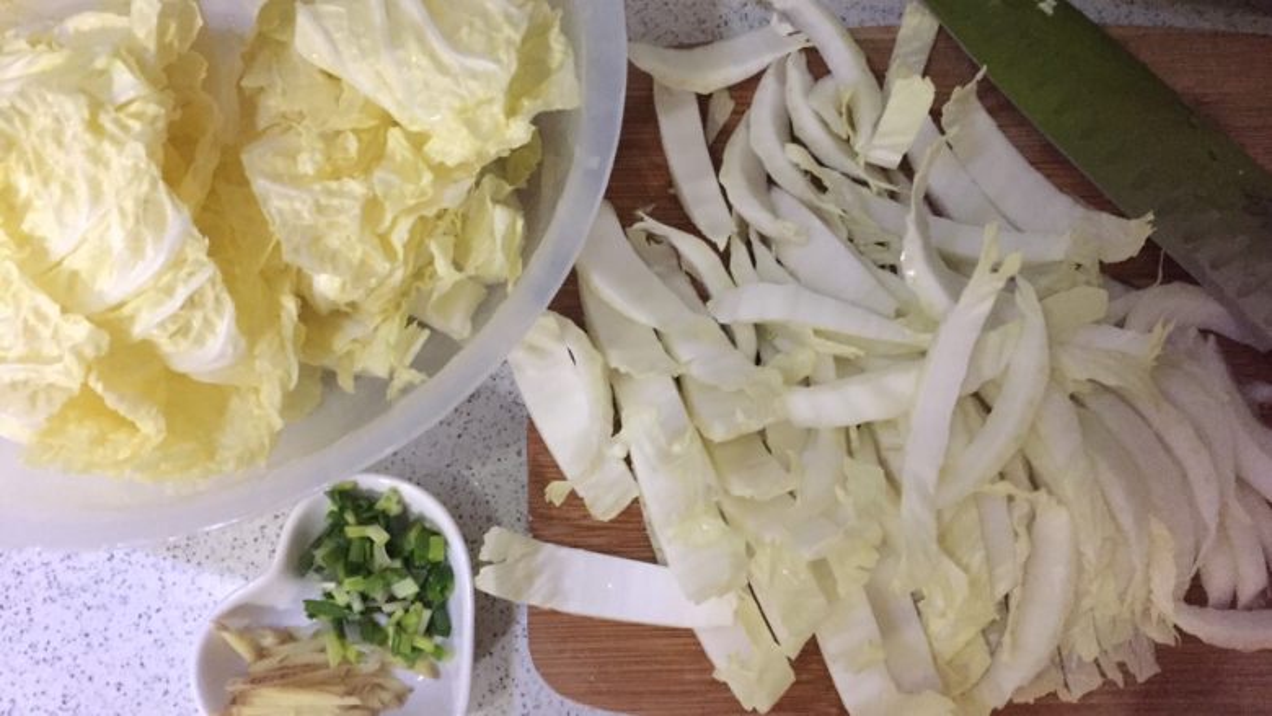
<question>The white cabbage stalk at pixel (943, 408), length end to end (millimetres)?</question>
<answer>about 88mm</answer>
<question>distance camera the white cabbage stalk at pixel (943, 408)
I need it in millimetres.</question>
<answer>about 376mm</answer>
